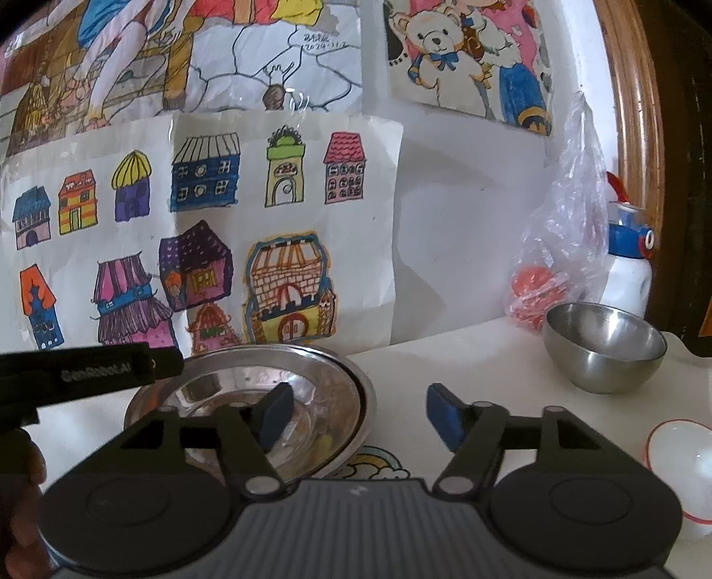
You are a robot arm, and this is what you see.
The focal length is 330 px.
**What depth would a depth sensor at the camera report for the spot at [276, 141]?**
9.2 in.

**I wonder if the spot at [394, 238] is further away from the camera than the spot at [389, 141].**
Yes.

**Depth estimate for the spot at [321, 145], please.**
9.8 in.

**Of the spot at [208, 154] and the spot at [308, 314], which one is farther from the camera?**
The spot at [308, 314].

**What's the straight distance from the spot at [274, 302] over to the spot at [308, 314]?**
1.3 in.

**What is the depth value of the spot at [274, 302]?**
10.8 in.

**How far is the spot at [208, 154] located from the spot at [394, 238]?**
7.2 in.

